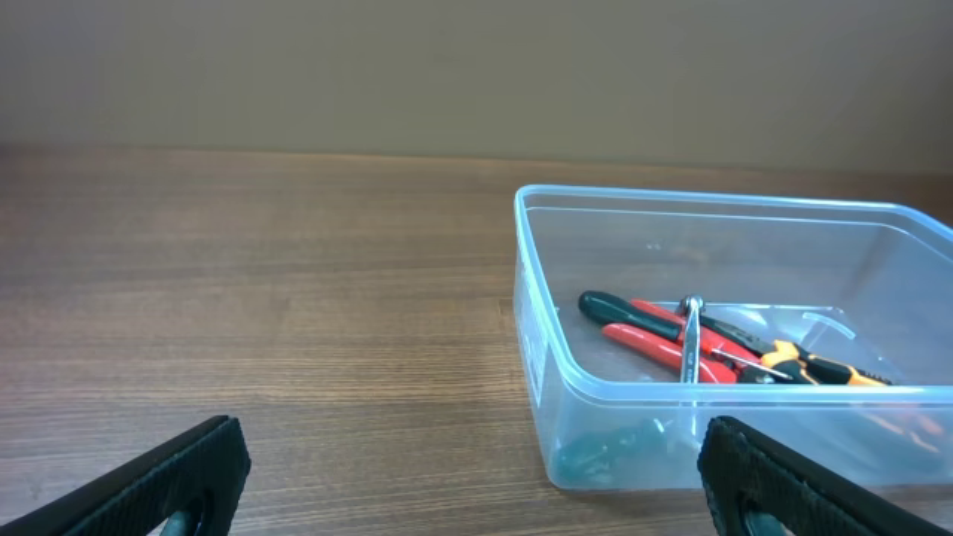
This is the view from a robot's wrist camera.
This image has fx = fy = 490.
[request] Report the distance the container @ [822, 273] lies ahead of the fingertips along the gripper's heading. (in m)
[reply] 0.281
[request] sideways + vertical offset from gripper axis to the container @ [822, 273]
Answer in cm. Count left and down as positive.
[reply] -28.2, 10.3
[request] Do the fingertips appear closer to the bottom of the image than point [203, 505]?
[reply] no
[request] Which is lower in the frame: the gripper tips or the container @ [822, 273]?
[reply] the gripper tips
